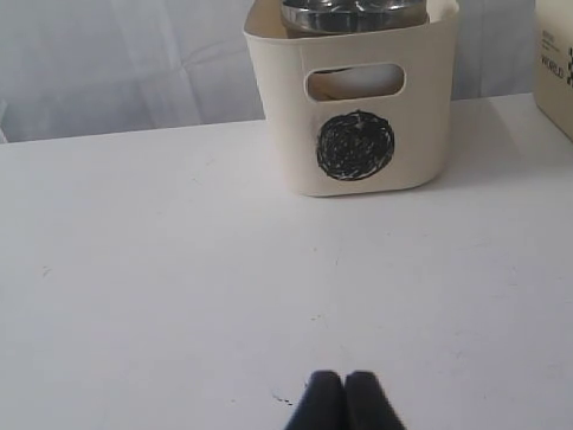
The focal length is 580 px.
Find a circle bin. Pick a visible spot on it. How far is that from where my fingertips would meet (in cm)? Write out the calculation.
Where the fingertips would meet: at (343, 413), depth ≈ 12.0 cm
Circle bin: at (349, 141), depth ≈ 48.7 cm
Forward = object depth - fingertip depth = 48.7 - 12.0 = 36.7 cm
Right of the fingertips ≈ 1.0 cm
Down from the fingertips ≈ -12.9 cm
Straight-line distance = √(forward² + right² + down²) = √(36.7² + 1.0² + (-12.9)²) = 38.9 cm
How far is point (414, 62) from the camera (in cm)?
44.3
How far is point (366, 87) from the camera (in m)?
0.462
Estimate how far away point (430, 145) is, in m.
0.499
